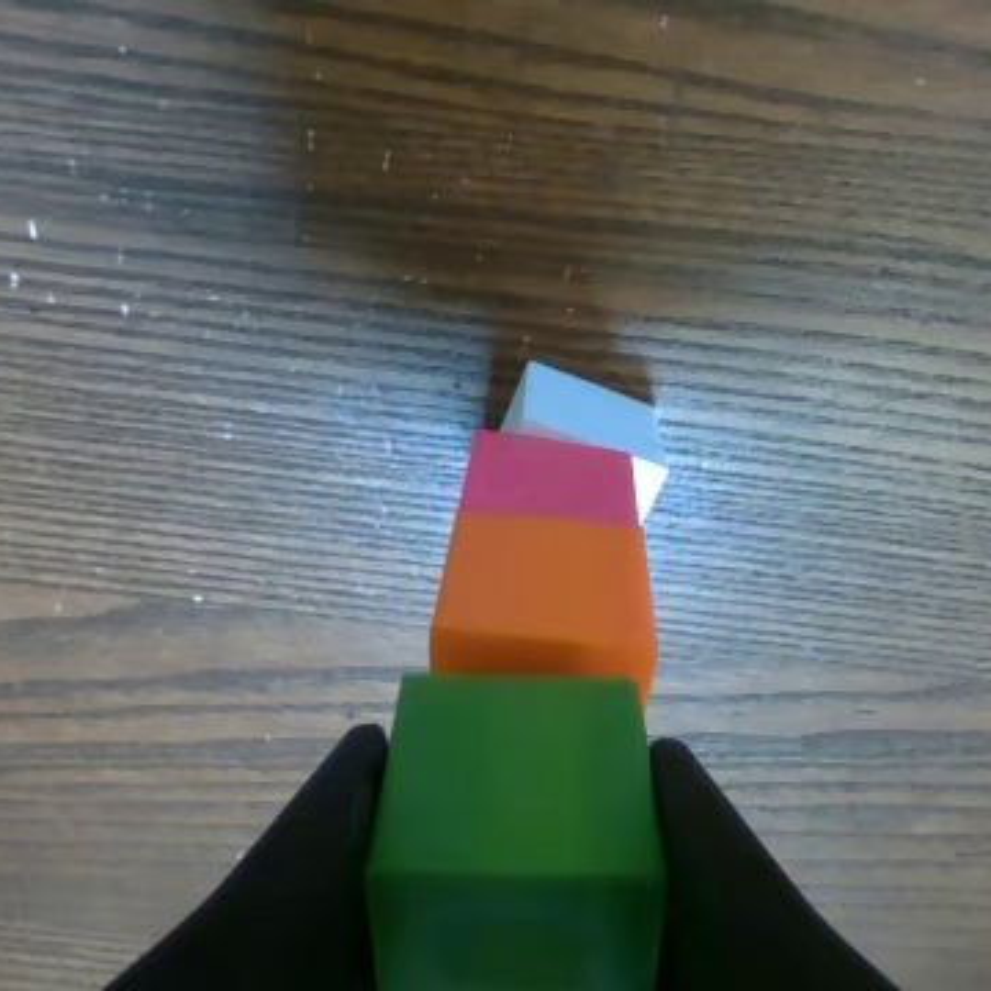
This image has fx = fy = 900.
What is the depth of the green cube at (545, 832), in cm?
8.2
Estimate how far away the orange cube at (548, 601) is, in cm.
11.3
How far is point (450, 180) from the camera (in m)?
0.15
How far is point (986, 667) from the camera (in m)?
0.20
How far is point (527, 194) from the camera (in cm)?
15.3
